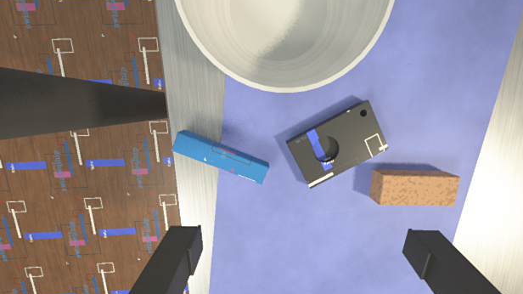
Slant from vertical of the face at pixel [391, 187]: 90 deg
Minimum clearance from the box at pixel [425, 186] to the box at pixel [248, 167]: 10.1 cm
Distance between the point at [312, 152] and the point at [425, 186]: 10.6 cm
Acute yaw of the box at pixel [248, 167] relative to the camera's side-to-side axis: 22 deg
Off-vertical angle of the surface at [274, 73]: 35 deg
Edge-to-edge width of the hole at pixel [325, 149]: 2.4 cm
